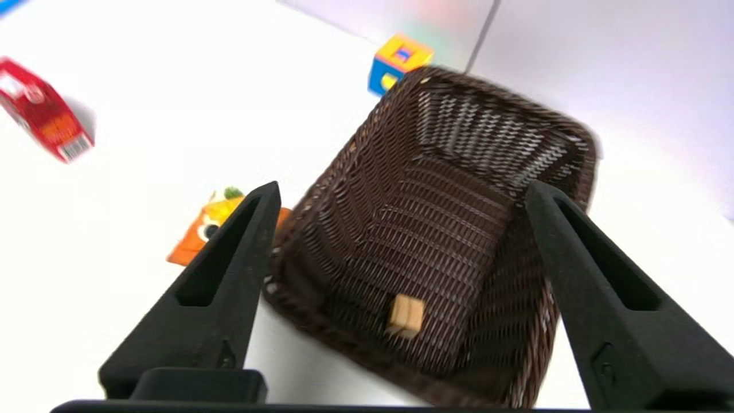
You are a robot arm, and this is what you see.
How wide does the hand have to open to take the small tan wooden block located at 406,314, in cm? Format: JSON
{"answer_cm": 2.9}
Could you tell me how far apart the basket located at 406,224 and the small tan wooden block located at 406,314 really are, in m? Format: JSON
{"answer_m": 0.107}
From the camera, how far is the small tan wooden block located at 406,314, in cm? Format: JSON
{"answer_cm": 33.5}
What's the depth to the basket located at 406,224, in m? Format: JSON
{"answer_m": 0.408}
